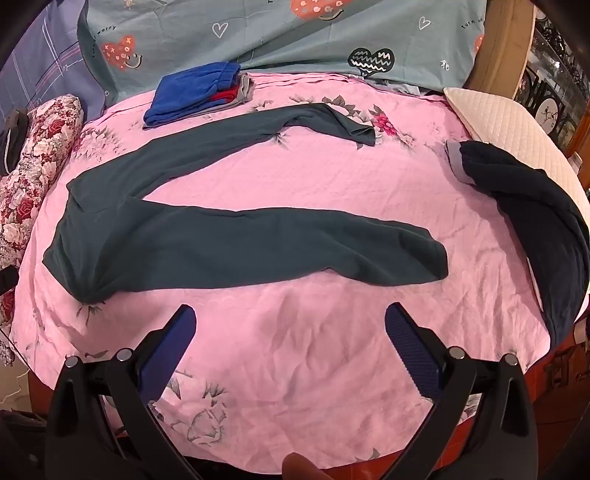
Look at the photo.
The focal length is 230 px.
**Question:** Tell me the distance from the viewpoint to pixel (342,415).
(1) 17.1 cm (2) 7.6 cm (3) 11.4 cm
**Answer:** 1

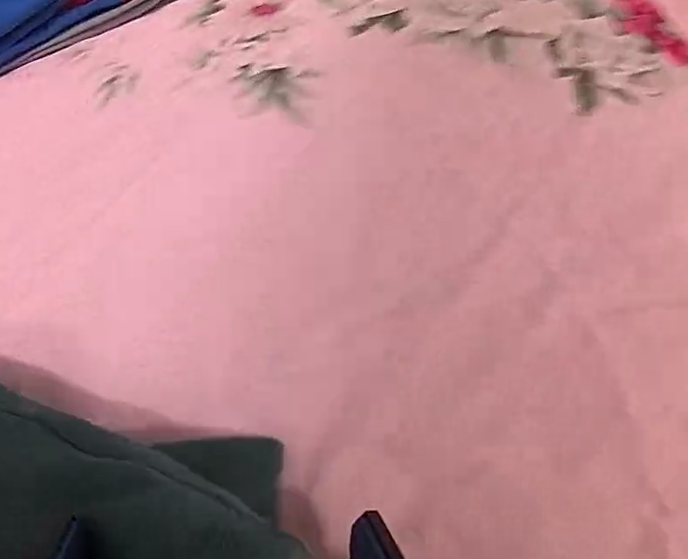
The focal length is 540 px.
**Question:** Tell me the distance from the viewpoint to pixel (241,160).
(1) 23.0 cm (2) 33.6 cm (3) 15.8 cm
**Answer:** 1

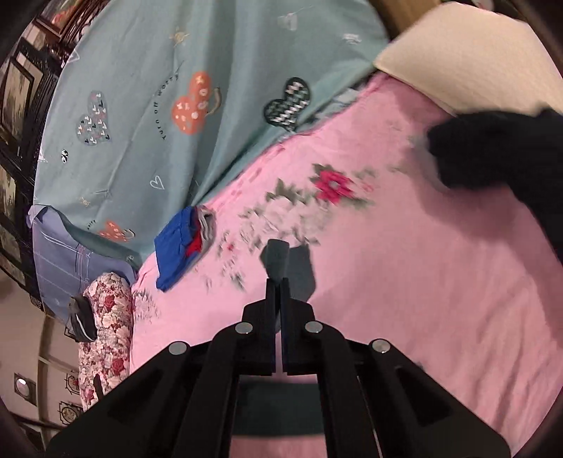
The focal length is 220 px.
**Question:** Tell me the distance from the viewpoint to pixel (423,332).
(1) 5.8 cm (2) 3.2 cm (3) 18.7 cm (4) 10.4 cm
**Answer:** 3

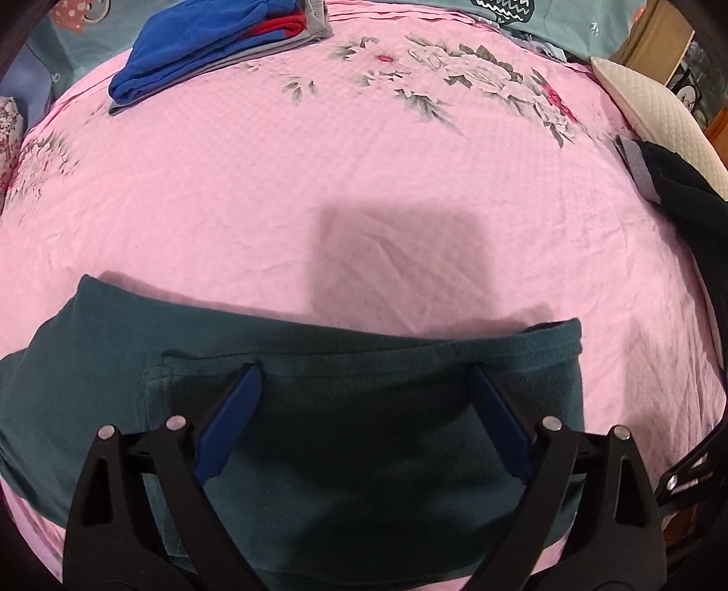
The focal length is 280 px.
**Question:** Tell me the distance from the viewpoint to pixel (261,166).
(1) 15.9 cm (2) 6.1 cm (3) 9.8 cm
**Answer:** 1

